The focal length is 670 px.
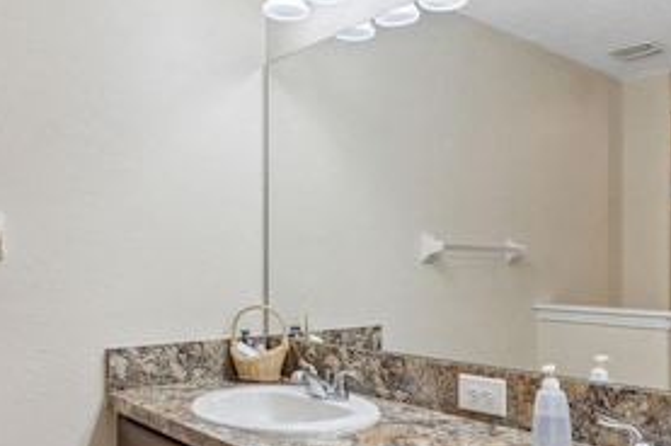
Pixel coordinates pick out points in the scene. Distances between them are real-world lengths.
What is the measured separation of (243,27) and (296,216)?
2.12 ft

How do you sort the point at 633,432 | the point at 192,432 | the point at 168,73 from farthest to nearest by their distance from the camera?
the point at 168,73
the point at 192,432
the point at 633,432

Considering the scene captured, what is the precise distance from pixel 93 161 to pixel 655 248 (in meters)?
1.41

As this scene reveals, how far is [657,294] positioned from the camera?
4.41 ft

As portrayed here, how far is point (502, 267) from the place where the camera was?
1633 mm

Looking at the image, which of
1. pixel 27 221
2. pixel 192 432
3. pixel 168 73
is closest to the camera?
pixel 192 432

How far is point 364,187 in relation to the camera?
2038 mm

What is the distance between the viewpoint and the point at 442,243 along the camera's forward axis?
1806 mm

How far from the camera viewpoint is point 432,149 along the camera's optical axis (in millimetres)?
1859

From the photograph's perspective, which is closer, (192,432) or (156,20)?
(192,432)

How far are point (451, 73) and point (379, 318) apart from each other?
70 cm

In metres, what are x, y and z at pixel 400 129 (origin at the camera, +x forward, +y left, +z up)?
(1.94, -0.18, 0.26)

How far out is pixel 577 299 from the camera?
147 centimetres

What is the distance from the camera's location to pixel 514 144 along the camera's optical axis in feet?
5.44

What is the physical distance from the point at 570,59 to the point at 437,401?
2.85 ft

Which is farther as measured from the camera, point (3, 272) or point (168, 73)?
point (168, 73)

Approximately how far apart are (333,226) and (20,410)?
103 centimetres

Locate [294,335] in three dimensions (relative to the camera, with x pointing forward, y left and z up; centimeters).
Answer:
(210, 14, -36)

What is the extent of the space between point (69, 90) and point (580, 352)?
1449mm

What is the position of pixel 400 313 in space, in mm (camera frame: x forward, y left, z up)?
(1863, -176, -259)

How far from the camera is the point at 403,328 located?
6.06 ft

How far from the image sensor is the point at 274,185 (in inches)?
87.1
